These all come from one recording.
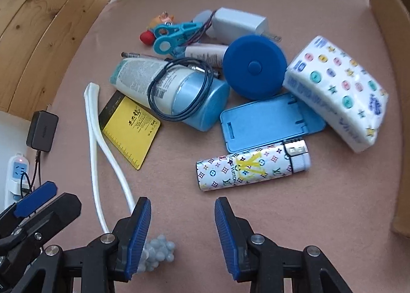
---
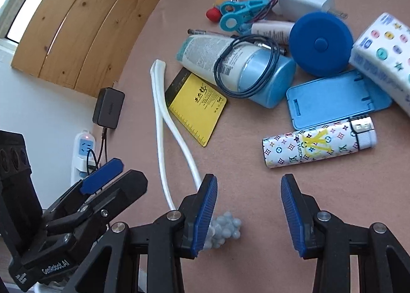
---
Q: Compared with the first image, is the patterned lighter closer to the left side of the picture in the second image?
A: No.
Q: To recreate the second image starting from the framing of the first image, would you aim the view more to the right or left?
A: Left.
